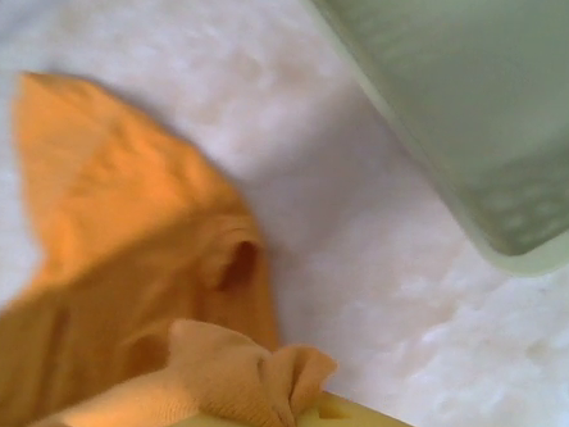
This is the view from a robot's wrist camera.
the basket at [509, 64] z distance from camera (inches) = 11.8
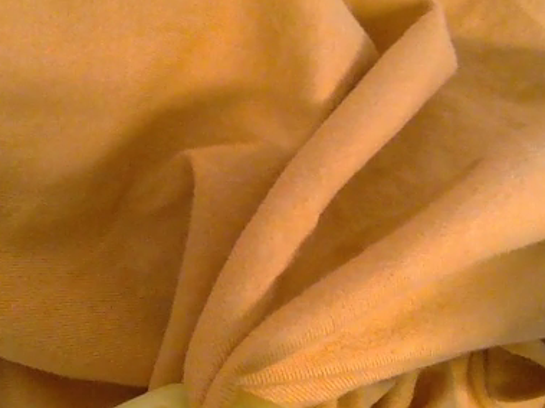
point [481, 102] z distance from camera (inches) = 5.9
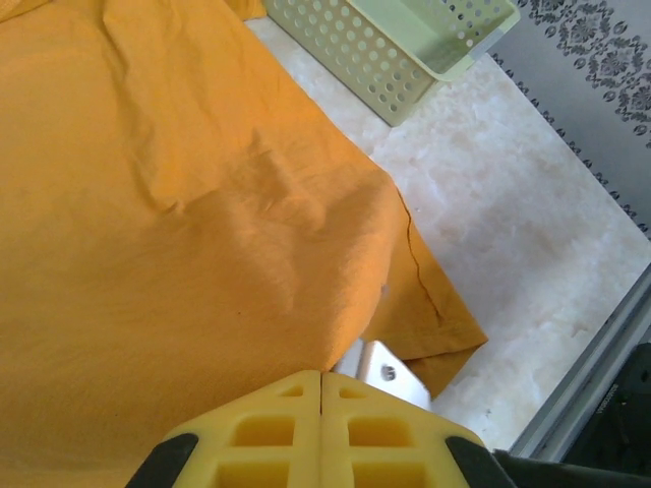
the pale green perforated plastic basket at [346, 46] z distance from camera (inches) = 15.6
